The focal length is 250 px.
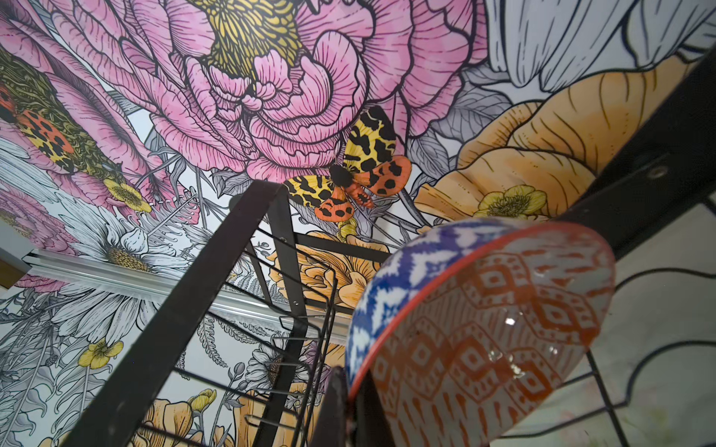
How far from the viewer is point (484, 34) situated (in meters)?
0.161

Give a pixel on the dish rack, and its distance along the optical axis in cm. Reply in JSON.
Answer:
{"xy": [185, 310], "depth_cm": 9.5}

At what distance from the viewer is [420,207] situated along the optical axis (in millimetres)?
271

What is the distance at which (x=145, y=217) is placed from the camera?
401 millimetres

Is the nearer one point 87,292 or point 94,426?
point 94,426

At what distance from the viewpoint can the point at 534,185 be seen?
225mm

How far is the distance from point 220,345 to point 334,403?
54.5 centimetres

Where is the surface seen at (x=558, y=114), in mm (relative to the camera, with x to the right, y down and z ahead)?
(151, -81, 183)

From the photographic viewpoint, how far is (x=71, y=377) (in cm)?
46.4

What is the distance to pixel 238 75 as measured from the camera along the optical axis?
213 millimetres

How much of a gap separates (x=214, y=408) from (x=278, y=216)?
466mm

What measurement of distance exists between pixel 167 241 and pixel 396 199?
41.4cm

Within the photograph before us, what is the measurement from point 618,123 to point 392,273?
0.730ft

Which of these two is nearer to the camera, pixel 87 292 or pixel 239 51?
pixel 239 51

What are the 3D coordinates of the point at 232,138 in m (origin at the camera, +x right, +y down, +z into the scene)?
(-0.124, -0.092, 0.261)

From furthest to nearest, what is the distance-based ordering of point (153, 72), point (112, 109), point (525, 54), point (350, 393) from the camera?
point (112, 109)
point (153, 72)
point (525, 54)
point (350, 393)

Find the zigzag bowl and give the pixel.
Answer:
[483,328]

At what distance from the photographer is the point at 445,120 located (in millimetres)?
203

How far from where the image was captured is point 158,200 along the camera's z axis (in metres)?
0.362
